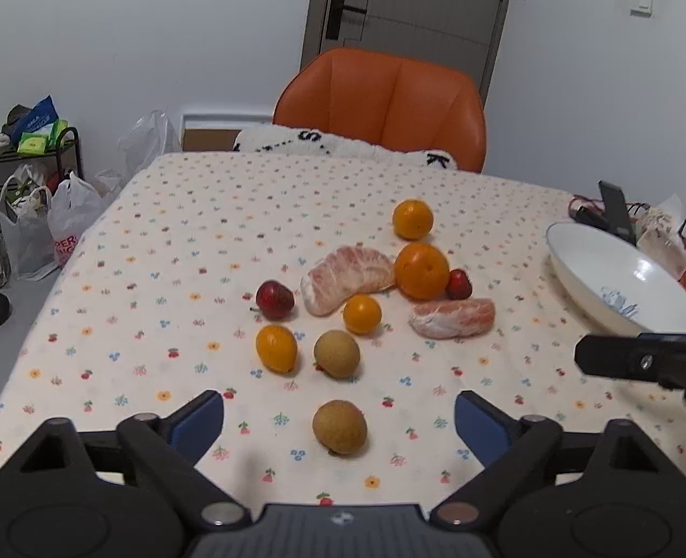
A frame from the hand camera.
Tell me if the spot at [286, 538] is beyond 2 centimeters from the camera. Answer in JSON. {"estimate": true}
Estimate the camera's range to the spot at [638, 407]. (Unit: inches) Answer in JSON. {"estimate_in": 9.3}
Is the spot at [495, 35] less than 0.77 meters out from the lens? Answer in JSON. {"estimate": false}
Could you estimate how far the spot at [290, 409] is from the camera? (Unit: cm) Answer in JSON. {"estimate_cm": 20.7}
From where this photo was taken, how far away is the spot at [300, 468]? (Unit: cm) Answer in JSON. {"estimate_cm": 17.8}
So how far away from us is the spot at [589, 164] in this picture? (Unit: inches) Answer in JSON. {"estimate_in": 44.9}
